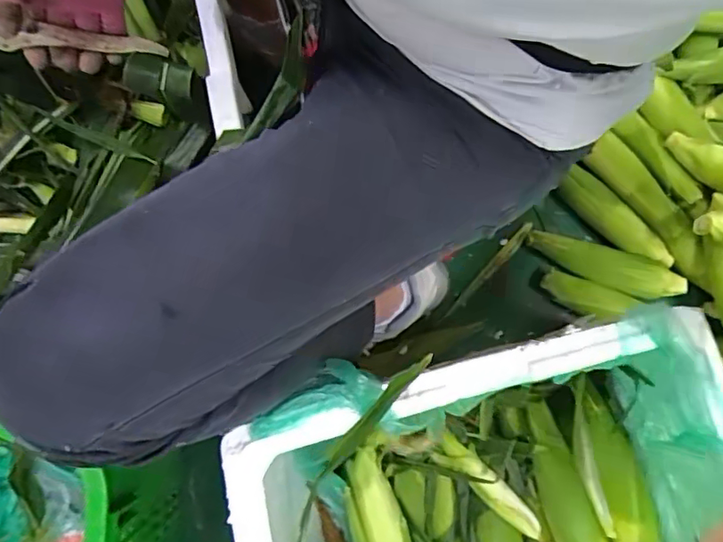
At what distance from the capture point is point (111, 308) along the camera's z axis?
0.34 metres

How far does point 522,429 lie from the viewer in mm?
699

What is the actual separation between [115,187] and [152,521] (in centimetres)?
38.2

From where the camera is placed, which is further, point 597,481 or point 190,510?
point 190,510

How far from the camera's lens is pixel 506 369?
19.79 inches

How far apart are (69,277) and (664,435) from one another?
22.28 inches

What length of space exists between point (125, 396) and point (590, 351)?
0.37 m

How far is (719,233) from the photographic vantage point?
0.65 metres

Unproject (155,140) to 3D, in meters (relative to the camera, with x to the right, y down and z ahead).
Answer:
(-0.200, -0.132, 0.562)

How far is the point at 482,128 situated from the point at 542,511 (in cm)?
49.6

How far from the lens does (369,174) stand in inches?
15.58

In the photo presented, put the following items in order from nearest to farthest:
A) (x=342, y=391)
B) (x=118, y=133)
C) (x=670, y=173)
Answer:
(x=342, y=391), (x=118, y=133), (x=670, y=173)

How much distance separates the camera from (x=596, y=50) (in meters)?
0.33

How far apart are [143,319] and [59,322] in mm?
48

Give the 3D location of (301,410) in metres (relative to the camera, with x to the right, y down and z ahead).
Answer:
(-0.048, 0.117, 0.491)

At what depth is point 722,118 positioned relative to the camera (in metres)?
0.74

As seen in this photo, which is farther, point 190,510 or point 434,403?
point 190,510

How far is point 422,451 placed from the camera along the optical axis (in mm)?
686

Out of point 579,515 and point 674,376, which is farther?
point 579,515

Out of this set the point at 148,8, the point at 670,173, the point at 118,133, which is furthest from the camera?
the point at 670,173

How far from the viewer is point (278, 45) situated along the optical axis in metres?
0.83

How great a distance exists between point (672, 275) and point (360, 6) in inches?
24.46

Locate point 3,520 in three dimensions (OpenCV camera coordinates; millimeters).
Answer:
(-337, 234, 587)
